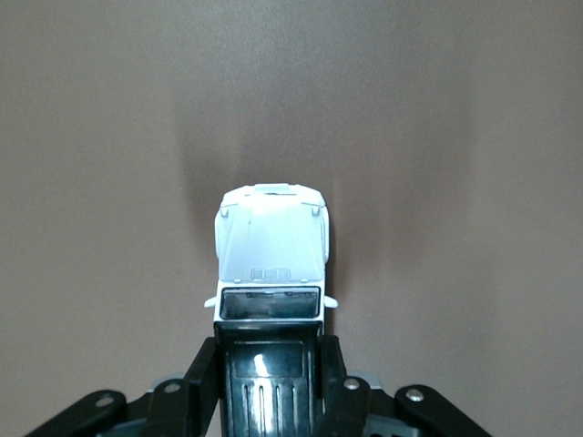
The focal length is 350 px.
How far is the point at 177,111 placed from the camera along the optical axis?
169 mm

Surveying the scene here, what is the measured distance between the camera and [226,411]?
139 millimetres

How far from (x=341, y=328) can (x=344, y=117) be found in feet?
0.344

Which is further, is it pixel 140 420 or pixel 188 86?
pixel 188 86

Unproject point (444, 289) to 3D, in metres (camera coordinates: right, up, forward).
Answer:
(0.075, -0.033, 0.176)

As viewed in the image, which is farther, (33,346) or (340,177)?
(33,346)

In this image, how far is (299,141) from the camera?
0.551 feet

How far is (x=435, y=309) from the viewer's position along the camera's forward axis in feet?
0.583

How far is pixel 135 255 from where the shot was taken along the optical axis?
0.182m

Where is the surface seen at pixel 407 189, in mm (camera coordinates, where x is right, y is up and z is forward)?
(54, 16, 169)

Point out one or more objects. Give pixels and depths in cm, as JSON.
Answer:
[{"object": "jeep", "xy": [271, 250], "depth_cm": 15.0}]

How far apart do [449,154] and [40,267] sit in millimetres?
216

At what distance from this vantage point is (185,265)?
0.181 m

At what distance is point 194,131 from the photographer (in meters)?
0.170

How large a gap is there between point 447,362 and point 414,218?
7.9 cm

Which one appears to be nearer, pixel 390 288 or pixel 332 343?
pixel 332 343

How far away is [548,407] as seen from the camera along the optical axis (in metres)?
0.183
